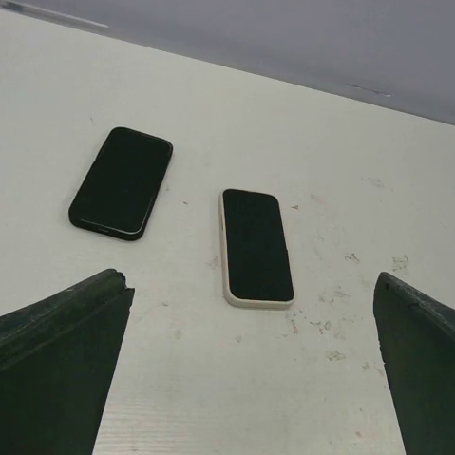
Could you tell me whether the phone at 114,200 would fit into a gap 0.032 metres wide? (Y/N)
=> N.
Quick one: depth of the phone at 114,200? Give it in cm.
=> 42.6 centimetres.
